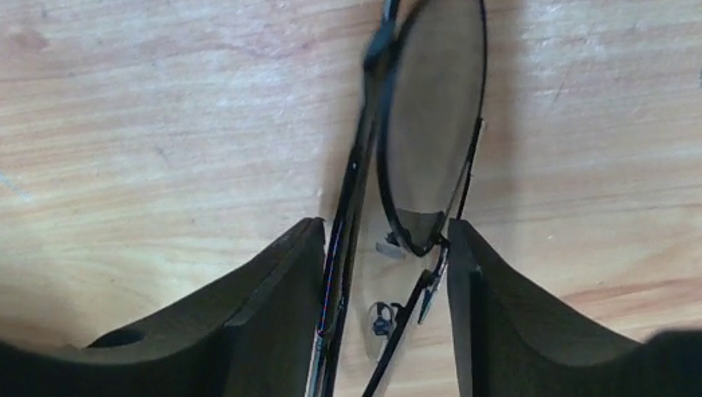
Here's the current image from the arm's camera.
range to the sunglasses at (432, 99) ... 13.3 centimetres.
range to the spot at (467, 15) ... 12.3 centimetres.
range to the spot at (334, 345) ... 17.8 centimetres.
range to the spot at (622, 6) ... 11.8 centimetres.
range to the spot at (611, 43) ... 12.2 centimetres.
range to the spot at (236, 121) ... 14.7 centimetres.
